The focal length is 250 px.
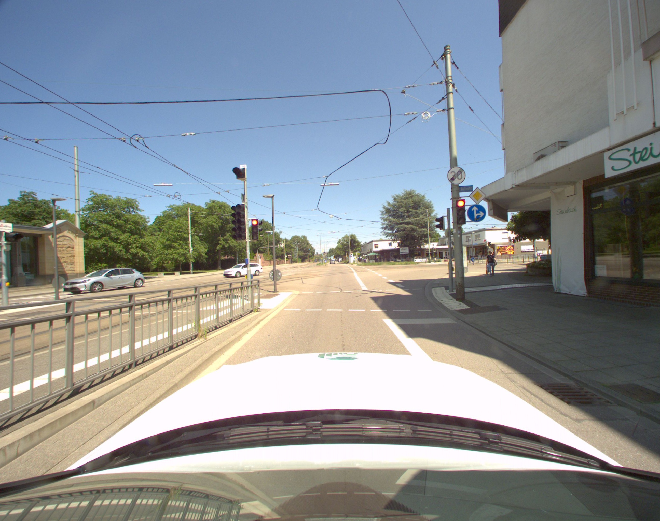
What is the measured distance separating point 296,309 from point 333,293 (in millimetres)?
3677

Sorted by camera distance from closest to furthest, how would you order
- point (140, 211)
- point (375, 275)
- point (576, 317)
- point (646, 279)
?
point (576, 317), point (646, 279), point (375, 275), point (140, 211)

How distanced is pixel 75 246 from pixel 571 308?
104 feet

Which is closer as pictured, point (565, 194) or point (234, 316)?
point (234, 316)

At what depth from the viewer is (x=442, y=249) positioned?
232 ft

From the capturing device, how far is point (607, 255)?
669 cm

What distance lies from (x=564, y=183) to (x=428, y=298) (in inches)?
205

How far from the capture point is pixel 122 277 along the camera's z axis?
53.3 ft

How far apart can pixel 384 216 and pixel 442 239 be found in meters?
24.1

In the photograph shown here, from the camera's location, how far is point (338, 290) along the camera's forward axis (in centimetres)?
1216

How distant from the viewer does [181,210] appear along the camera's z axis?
47863 mm

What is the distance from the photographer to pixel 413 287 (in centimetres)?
1243

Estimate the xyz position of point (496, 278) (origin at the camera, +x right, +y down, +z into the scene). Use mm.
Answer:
(8775, 1069, 13404)

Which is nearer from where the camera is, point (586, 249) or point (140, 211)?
point (586, 249)

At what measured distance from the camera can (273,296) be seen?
34.9ft

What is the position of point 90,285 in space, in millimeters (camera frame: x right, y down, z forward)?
(-14509, 1545, 14644)

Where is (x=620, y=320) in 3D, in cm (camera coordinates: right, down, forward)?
(559, 120, 483)

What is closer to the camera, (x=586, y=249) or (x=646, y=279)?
(x=646, y=279)

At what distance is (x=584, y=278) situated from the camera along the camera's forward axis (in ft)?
23.1

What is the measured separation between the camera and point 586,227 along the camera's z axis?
699cm

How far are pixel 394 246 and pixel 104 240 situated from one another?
6651 cm

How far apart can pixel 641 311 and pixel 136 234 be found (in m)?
37.1

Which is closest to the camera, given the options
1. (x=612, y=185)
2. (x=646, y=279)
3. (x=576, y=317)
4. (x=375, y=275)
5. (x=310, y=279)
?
(x=576, y=317)
